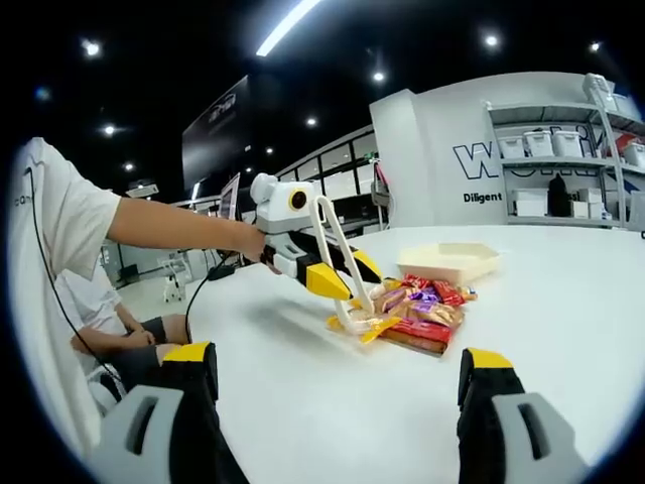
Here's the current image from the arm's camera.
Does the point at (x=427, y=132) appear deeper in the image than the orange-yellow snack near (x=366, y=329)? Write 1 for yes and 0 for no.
1

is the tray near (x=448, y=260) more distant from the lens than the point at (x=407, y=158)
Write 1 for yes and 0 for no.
0

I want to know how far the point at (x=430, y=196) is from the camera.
7.7 feet.

